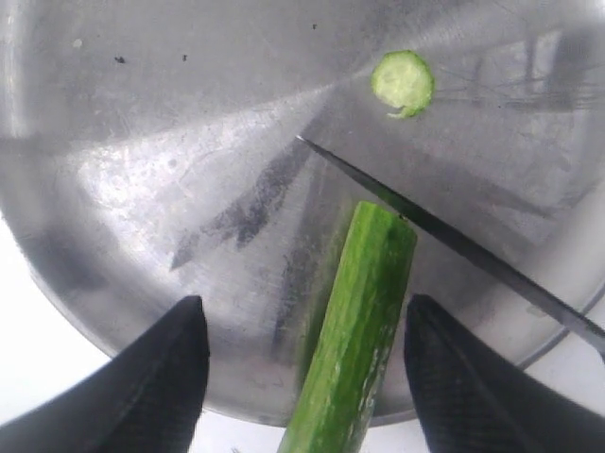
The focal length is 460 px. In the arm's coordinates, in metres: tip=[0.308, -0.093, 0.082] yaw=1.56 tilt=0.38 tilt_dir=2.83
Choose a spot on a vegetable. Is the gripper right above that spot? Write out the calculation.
Vegetable: at (359, 311)
Going straight down, the gripper lands at: (288, 290)
Offset right in the picture ≈ 0.017 m
Offset up in the picture ≈ 0.000 m
Picture right, in the arm's axes = (cos(yaw), sin(yaw)) = (cos(1.56), sin(1.56)) = (0.011, 1.000)
Picture up, in the arm's axes = (-sin(yaw), cos(yaw)) = (-1.000, 0.011)
Move = offset right * picture right + offset up * picture up = 0.017 * (0.011, 1.000) + 0.000 * (-1.000, 0.011) = (0.000, 0.017) m
New position = tip + move = (0.308, -0.093) + (0.000, 0.017) = (0.308, -0.076) m
Length of the move = sqrt(0.000^2 + 0.017^2) = 0.017 m
Lined up (within 0.02 m)? 0.017 < 0.02, so yes
